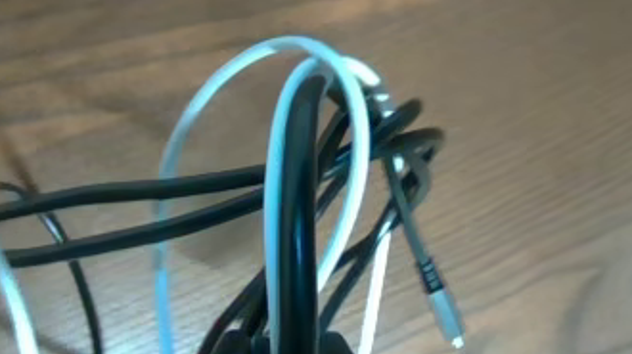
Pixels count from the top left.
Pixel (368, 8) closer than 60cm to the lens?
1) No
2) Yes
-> 2
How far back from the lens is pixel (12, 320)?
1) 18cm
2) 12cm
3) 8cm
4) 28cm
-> 4
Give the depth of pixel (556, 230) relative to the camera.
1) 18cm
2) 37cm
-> 2
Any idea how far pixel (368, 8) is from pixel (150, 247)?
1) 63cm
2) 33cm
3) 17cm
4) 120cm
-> 3
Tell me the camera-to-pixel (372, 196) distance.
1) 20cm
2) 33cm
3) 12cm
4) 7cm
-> 2
